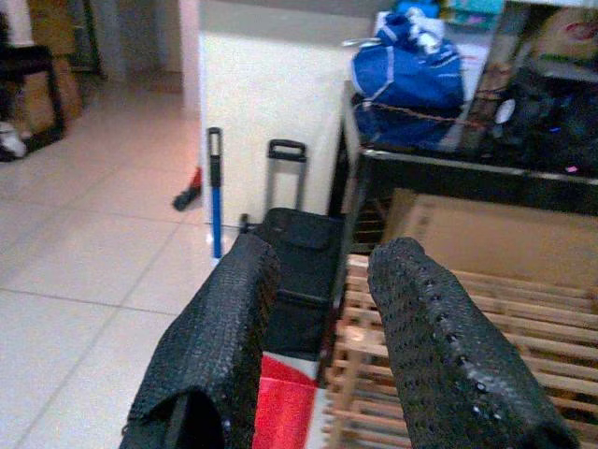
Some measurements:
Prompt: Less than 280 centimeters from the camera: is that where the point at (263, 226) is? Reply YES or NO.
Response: YES.

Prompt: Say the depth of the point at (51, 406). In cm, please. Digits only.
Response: 88.4

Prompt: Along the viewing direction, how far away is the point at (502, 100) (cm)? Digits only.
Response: 80.8

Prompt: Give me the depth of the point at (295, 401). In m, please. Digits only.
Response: 0.923

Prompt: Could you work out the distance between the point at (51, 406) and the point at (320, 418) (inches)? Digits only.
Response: 24.9

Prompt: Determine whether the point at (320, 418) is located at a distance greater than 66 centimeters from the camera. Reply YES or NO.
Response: YES.

